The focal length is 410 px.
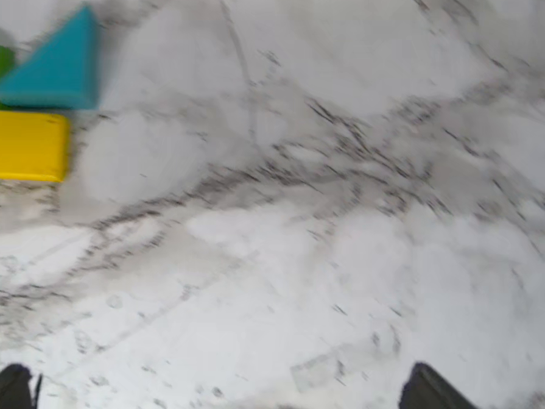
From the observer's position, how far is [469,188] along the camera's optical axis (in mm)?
243

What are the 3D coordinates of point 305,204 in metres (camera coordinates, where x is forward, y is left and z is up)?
(0.222, -0.016, 0.001)

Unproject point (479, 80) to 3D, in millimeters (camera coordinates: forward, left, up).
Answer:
(246, -117, 67)

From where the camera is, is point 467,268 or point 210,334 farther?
point 467,268

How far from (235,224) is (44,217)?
0.095 m

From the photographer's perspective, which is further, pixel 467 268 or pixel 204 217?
pixel 467 268

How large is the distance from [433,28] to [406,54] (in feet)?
0.075

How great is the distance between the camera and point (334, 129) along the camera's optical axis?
0.226 metres

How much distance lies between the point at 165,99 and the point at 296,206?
0.087 m

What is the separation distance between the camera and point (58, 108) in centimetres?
18.9

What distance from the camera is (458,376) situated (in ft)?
0.783

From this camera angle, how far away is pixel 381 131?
0.232 m

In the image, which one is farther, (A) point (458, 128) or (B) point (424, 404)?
(A) point (458, 128)

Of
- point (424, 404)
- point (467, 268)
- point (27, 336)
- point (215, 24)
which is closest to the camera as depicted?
point (424, 404)

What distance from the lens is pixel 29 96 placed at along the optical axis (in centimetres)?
16.7

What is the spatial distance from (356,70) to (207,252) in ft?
0.406

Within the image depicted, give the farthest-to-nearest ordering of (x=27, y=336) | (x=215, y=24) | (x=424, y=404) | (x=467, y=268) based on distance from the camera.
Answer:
1. (x=467, y=268)
2. (x=215, y=24)
3. (x=27, y=336)
4. (x=424, y=404)

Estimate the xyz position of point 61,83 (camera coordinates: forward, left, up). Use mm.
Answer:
(167, 94, 50)

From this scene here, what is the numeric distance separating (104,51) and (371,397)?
0.712 feet

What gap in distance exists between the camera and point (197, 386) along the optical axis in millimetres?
208

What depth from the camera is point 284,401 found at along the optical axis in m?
0.218

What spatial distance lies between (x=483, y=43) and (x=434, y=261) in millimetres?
121

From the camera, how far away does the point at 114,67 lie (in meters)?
0.201
